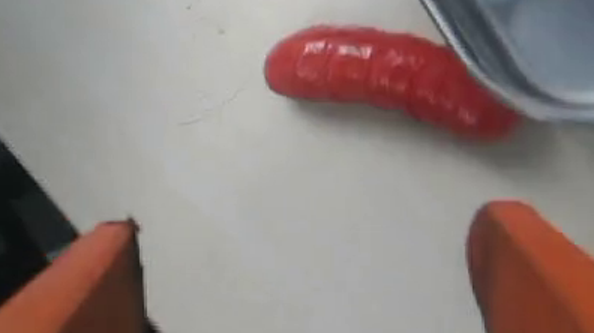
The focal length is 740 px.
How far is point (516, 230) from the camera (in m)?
0.11
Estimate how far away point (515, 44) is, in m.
0.26
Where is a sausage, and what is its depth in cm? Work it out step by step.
Pixel: (386, 78)
Endpoints: (388, 109), (406, 33)
Apparent size = √((406 − 388)² + (109 − 33)²) = 78 px
True size ≈ 2.7 cm
Depth = focal length × true size / apparent size = 740 × 2.7 / 78 = 25.6 cm
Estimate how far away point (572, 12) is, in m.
0.26
